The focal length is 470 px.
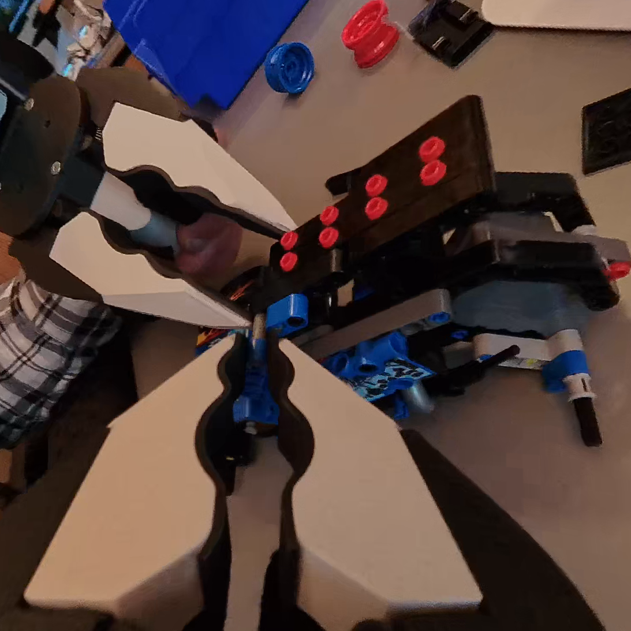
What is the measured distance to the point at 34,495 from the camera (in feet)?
0.226

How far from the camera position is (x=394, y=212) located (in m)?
0.131

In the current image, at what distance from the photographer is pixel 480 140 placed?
125 millimetres

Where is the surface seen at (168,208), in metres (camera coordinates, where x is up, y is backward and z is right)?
(0.048, -0.219, -0.070)

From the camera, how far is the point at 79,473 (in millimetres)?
75

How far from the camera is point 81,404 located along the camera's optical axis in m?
0.338

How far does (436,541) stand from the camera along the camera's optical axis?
0.230ft

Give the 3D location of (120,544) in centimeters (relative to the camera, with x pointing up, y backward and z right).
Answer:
(-3.5, -6.3, -3.0)

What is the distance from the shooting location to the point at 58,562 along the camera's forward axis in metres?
0.059

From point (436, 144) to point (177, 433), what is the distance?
9.5 centimetres

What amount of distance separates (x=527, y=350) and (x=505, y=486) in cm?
4.7

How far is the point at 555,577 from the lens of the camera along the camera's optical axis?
67mm

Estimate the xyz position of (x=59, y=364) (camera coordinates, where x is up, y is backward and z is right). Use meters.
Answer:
(-0.041, -0.349, -0.208)

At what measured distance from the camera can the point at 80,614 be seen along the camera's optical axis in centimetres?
5.3
